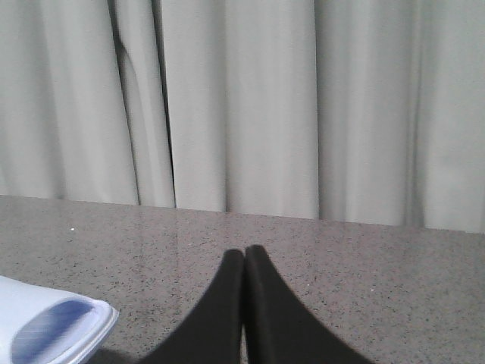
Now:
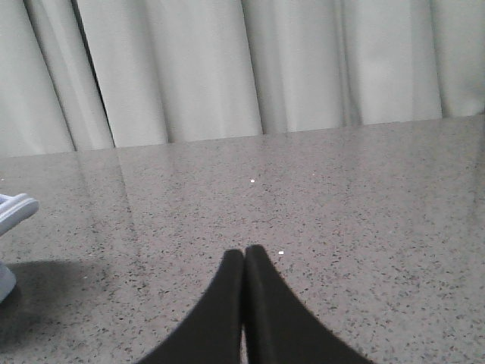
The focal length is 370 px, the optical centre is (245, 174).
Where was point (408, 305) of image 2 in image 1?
out of view
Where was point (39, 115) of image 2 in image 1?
[113, 168]
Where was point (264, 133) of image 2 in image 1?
[321, 219]
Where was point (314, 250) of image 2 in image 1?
out of view
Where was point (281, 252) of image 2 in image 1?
out of view
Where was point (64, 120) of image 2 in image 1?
[134, 176]
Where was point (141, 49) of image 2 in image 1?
[215, 124]
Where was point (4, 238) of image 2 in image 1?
hidden
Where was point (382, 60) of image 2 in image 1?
[453, 167]
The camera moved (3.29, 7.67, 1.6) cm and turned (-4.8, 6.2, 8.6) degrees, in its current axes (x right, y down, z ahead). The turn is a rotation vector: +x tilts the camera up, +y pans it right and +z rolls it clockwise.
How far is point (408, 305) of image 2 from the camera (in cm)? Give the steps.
Match in image 1: out of view, so can't triangulate
Estimated depth ~ 22.8 cm
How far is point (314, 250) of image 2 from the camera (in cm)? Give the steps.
Match in image 1: out of view, so can't triangulate
Estimated depth ~ 29.4 cm
